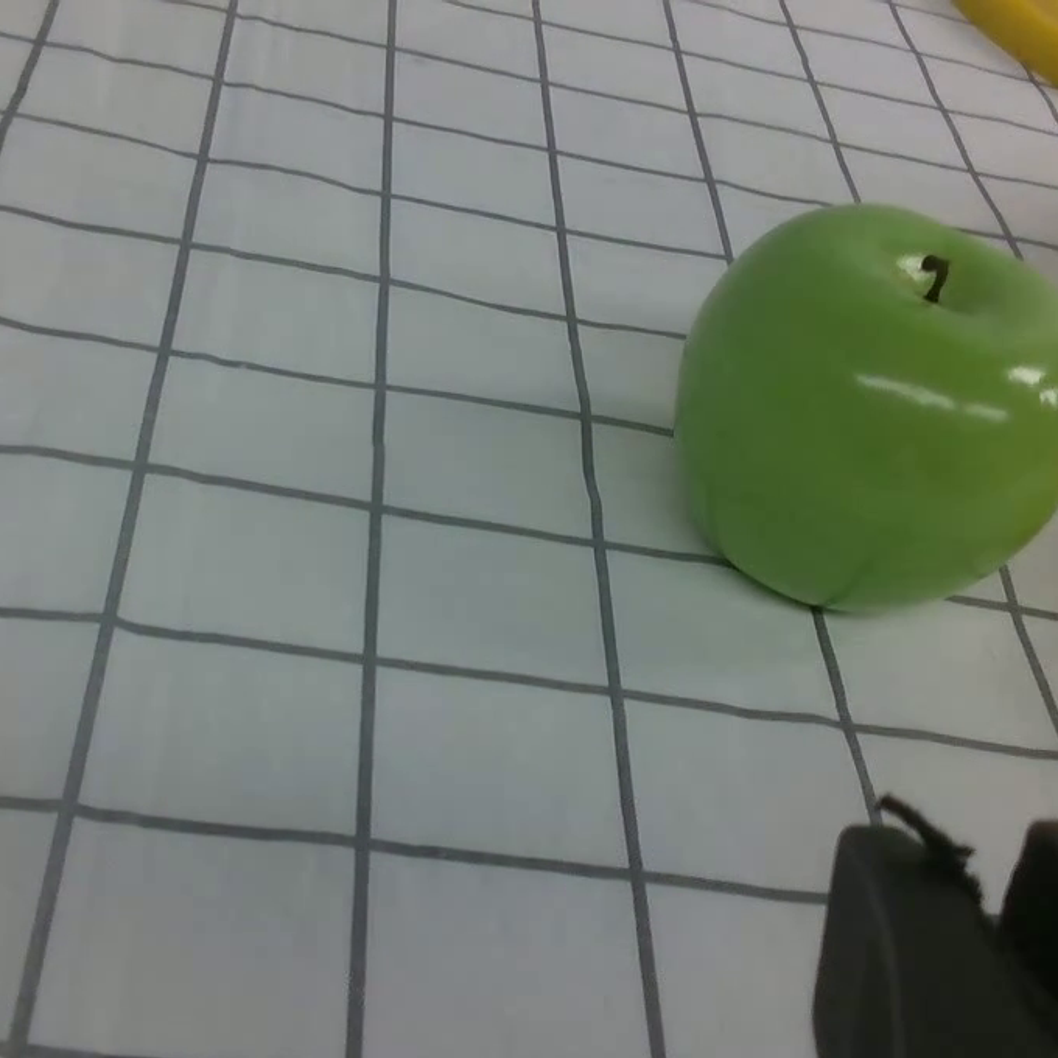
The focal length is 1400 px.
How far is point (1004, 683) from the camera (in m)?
0.295
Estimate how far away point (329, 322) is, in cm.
32.6
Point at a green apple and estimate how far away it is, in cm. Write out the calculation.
Position in the image: (884, 409)
Opposite edges: (695, 324), (1057, 505)
Size in the image = √((1057 − 695)² + (505 − 324)²) = 405 px
Actual size ≈ 7.7 cm
Distance = focal length × actual size / size in the image = 1400 × 7.7 / 405 = 26.6 cm
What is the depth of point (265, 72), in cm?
39.7
